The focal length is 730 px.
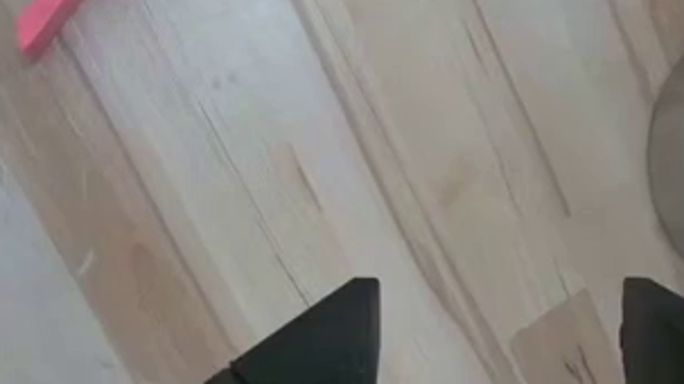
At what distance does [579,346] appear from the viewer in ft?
1.019

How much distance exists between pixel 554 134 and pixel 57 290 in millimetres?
202

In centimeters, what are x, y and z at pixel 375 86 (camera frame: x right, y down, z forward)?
(1.4, -4.1, 28.9)

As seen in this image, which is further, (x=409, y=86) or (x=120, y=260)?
(x=409, y=86)

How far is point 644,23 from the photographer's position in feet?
1.049

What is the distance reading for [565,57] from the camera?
1.015ft

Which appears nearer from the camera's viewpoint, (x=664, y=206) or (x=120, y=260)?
(x=120, y=260)

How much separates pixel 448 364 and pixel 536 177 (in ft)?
0.285

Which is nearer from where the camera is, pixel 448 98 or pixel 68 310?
pixel 68 310

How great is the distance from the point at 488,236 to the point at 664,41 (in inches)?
4.97

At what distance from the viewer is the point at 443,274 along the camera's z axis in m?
0.296

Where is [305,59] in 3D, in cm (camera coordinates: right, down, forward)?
(-1.3, -5.0, 28.2)

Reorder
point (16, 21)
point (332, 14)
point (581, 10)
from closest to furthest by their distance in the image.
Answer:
point (16, 21)
point (332, 14)
point (581, 10)

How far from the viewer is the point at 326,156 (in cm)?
28.4

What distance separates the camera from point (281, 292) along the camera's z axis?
280 millimetres

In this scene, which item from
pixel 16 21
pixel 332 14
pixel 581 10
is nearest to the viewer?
pixel 16 21

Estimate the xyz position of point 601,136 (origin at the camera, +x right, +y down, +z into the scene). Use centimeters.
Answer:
(11.6, -2.5, 31.4)

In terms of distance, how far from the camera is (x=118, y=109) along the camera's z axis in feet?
0.874

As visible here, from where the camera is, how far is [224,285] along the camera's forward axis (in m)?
0.275

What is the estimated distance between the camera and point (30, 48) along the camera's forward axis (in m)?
0.248

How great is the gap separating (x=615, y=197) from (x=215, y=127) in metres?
0.174

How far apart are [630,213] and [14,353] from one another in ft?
0.818

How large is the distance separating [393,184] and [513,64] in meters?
0.074
